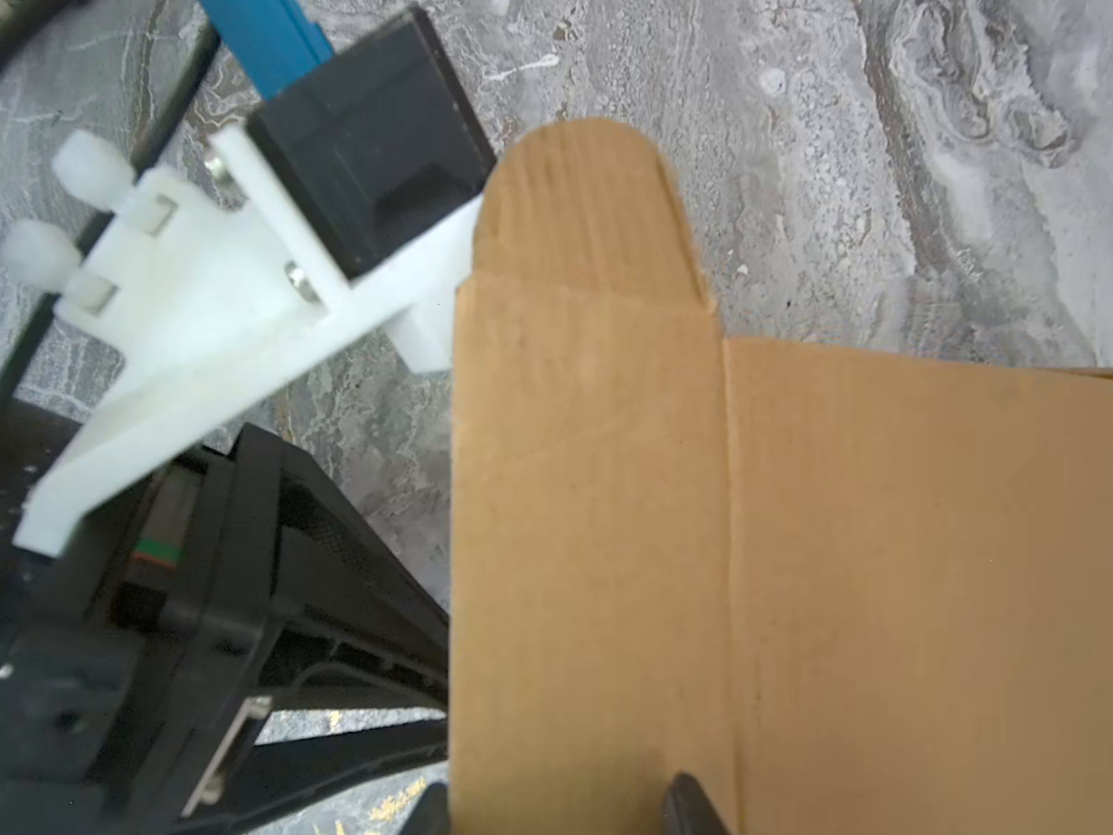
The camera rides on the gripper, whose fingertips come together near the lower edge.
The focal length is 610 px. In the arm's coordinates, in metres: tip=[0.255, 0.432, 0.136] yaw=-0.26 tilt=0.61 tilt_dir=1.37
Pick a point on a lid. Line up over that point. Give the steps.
Lid: at (954, 640)
Where the gripper would land: (569, 815)
Offset right in the image ~ 0.079 m
Offset up in the image ~ 0.023 m
Image right, in the arm's axes = (cos(yaw), sin(yaw)) = (cos(-0.26), sin(-0.26)) = (0.966, -0.257)
Image up, in the arm's axes = (-sin(yaw), cos(yaw)) = (0.257, 0.966)
Move = offset right * image right + offset up * image up = 0.079 * (0.966, -0.257) + 0.023 * (0.257, 0.966) = (0.082, 0.002) m
New position = tip + move = (0.255, 0.432) + (0.082, 0.002) = (0.337, 0.434) m
Distance to move = sqrt(0.082**2 + 0.002**2) = 0.082 m
Already lined up (within 0.02 m)? 0.082 >= 0.02, so no
